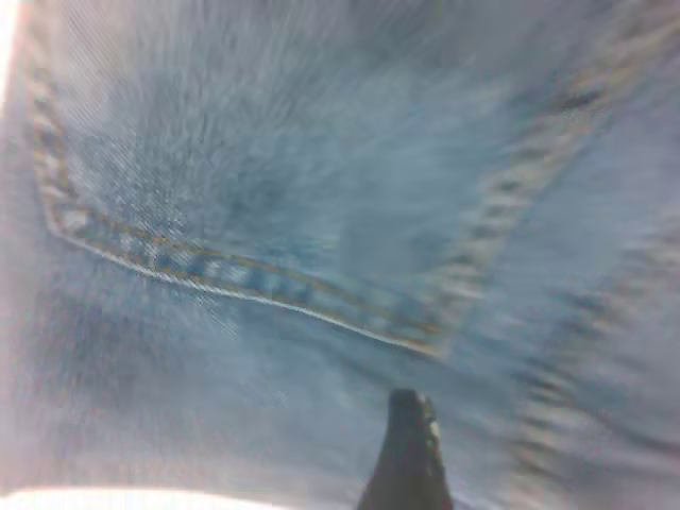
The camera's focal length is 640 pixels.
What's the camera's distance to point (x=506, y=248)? 19.6 centimetres.
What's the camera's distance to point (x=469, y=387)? 20.8 centimetres.
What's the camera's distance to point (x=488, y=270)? 19.9 centimetres.
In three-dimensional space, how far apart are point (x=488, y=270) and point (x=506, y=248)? 0.9 centimetres.
